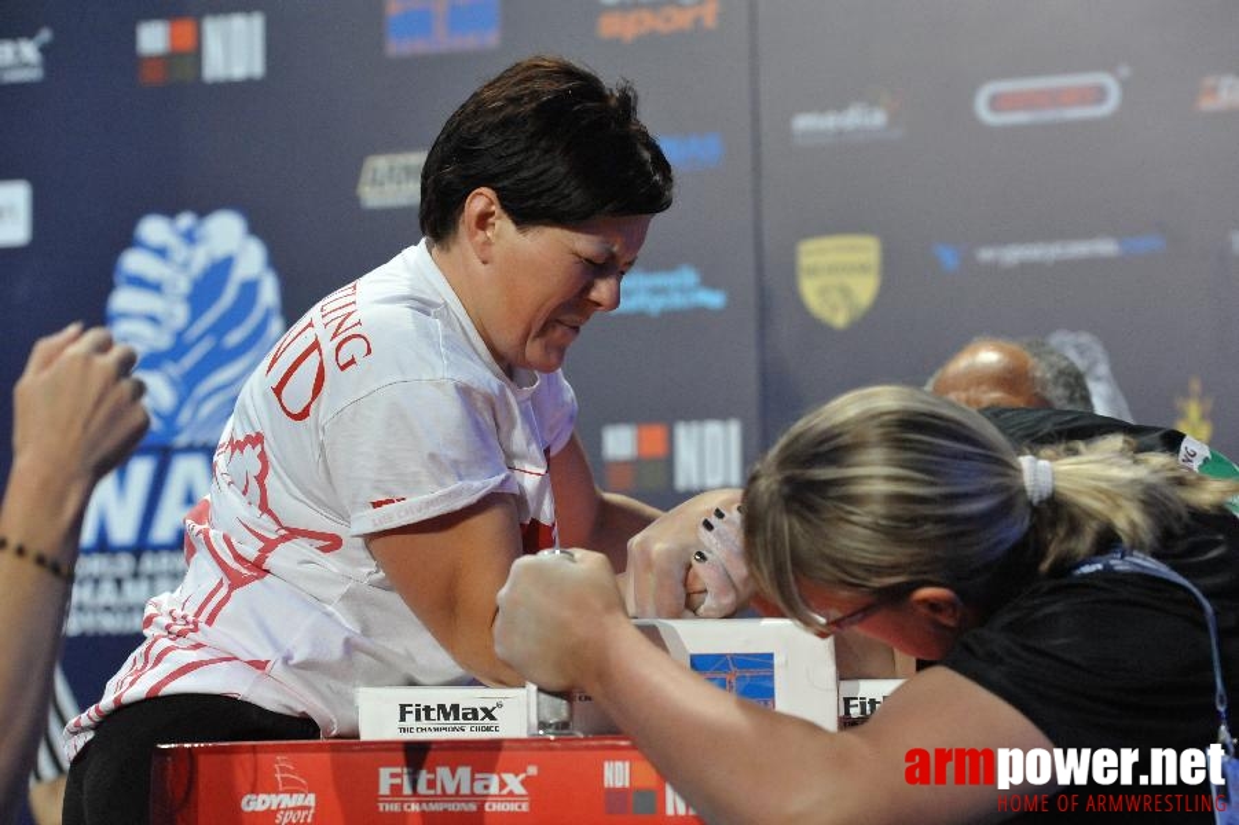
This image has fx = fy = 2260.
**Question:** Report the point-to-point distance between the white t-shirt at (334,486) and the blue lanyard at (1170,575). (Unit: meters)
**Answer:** 0.69 m

